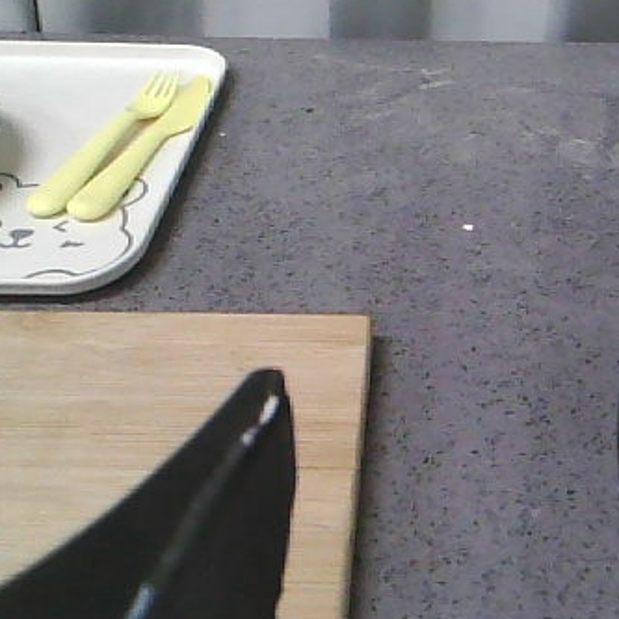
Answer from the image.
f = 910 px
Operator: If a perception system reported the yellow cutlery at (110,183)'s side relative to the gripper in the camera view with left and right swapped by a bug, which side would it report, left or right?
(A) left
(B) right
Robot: B
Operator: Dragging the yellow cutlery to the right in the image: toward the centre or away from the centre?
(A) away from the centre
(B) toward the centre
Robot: B
